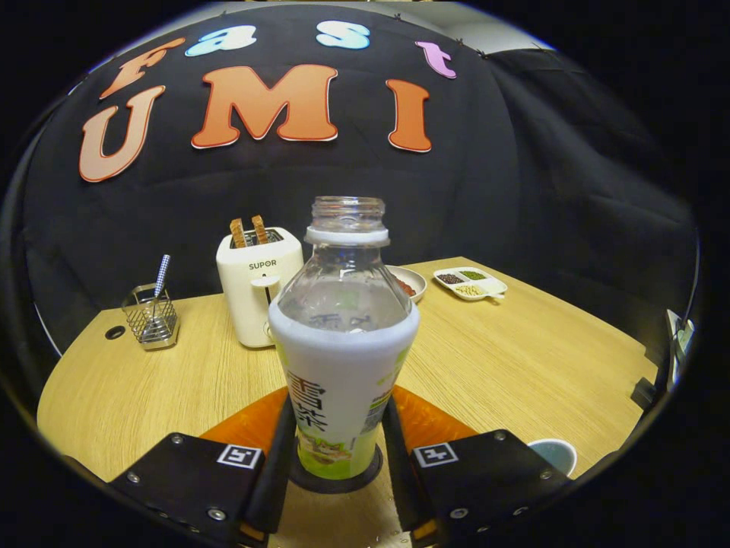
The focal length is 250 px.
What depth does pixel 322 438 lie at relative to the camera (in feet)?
0.330

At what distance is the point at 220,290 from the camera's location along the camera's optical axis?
0.539 meters

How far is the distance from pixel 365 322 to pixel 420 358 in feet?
0.965

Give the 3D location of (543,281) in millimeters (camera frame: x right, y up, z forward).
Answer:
(1047, -33, 1184)

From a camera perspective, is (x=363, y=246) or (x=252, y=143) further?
(x=252, y=143)

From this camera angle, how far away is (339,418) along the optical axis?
3.60 inches

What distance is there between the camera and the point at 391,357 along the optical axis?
8.2 cm

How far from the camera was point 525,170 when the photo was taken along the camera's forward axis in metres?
0.956

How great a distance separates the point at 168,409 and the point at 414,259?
76.1 centimetres

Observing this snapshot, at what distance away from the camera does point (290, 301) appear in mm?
85

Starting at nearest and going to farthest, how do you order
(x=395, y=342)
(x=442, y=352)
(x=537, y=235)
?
1. (x=395, y=342)
2. (x=442, y=352)
3. (x=537, y=235)

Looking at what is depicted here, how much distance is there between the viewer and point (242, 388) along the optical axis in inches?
9.81

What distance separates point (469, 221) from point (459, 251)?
135 millimetres

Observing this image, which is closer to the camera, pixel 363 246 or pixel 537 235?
pixel 363 246

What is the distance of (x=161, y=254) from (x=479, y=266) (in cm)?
91.3

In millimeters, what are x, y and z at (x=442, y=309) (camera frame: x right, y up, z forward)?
(154, -78, 474)

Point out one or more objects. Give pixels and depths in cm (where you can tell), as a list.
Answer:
- wire mesh holder [150,318]
- cup [555,454]
- pale wood-grain table [515,365]: 30.3 cm
- divided dish [470,284]: 57.6 cm
- cream toaster [257,289]: 30.3 cm
- dark round coaster [338,487]

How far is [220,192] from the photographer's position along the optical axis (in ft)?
1.519
